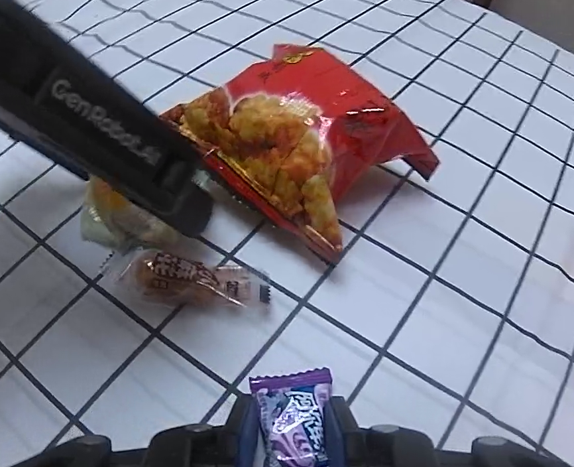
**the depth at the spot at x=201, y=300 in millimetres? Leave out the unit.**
198

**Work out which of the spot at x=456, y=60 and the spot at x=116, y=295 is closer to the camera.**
spot at x=116, y=295

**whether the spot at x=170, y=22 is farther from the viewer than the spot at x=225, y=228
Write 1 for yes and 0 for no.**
1

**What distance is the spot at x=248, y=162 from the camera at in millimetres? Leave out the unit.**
204

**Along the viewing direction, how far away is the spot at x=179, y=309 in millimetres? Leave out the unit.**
195

